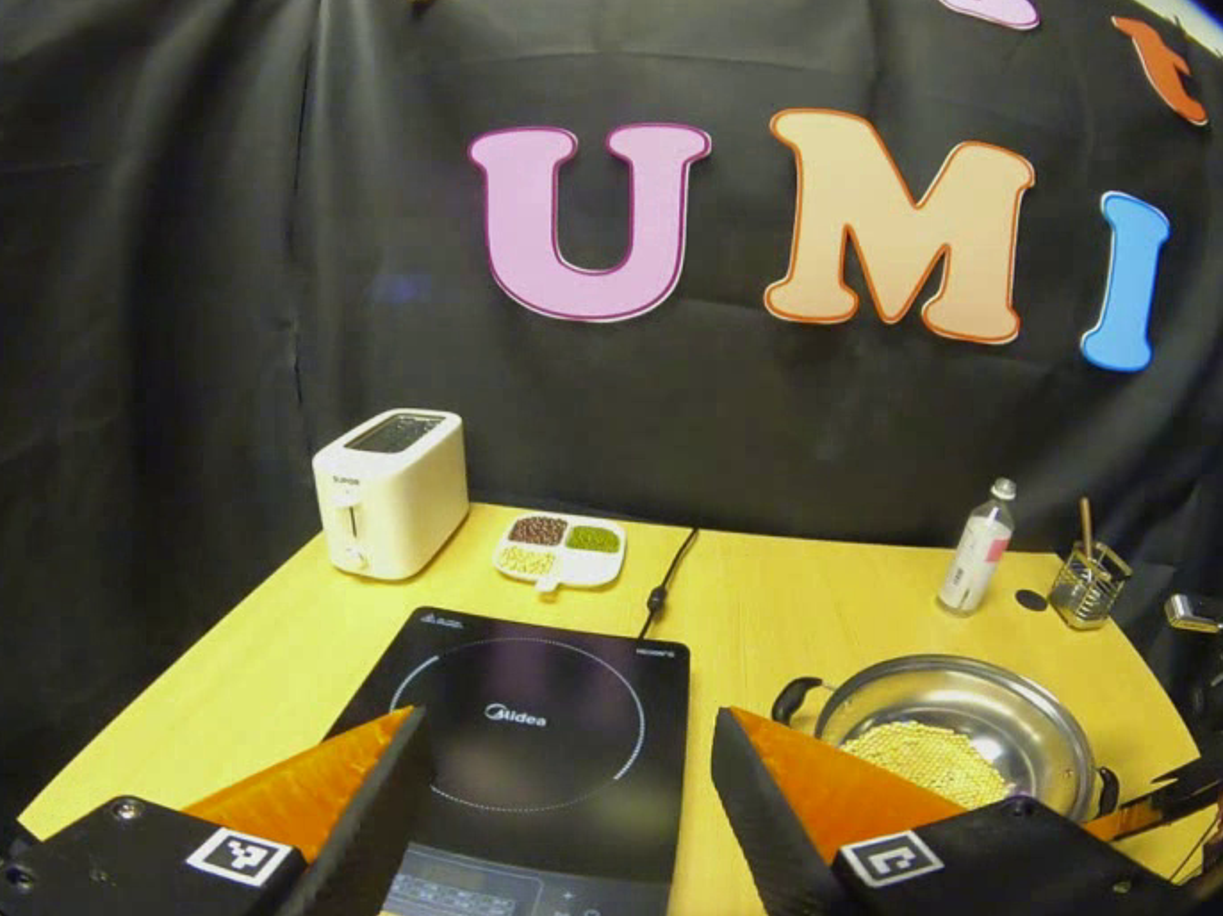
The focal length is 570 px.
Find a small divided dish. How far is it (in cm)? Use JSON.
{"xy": [562, 551], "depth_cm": 70.0}
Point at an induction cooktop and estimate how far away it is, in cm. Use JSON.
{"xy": [539, 863], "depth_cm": 27.1}
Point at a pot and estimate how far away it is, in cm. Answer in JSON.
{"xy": [958, 694], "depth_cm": 38.6}
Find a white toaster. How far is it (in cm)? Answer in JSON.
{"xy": [387, 471], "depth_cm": 60.3}
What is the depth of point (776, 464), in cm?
71.8
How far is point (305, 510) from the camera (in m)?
0.935
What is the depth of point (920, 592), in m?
0.607
